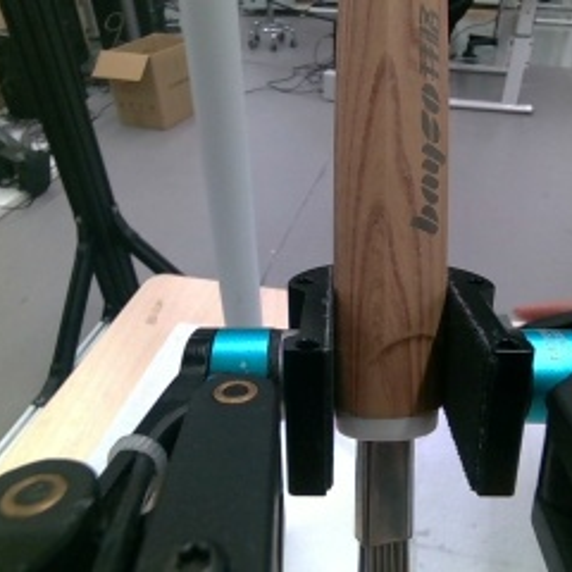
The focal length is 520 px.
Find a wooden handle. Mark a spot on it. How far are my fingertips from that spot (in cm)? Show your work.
Where the fingertips would meet: pixel (380, 320), depth: about 11.4 cm
Wooden handle: pixel (389, 270), depth: about 8.9 cm
Ahead = object depth - fingertip depth = 8.9 - 11.4 = -2.5 cm
Right of the fingertips: about 0.0 cm
Down from the fingertips: about -1.0 cm
Straight-line distance = sqrt(ahead^2 + right^2 + down^2) = sqrt((-2.5)^2 + 0.0^2 + (-1.0)^2) = 2.7 cm
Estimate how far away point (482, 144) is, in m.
2.400
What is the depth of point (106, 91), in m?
2.909
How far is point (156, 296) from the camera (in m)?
0.646
